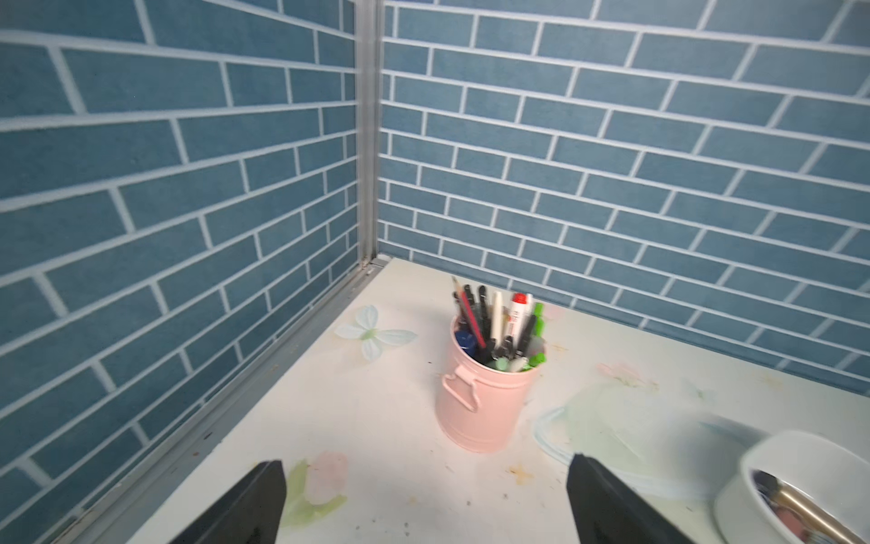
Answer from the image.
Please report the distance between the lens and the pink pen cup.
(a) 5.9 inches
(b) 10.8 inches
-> (b)
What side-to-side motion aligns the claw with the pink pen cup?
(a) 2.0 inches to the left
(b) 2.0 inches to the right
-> (b)
